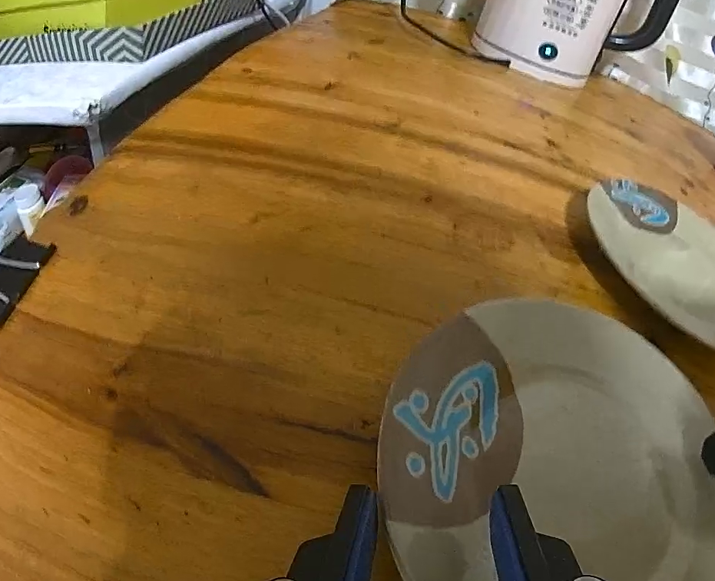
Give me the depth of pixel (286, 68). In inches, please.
Approximately 14.3 inches.
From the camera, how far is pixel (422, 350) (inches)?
Approximately 5.9 inches.
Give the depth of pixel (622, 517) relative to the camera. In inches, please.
Approximately 5.0 inches.
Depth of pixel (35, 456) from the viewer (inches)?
Approximately 5.3 inches.
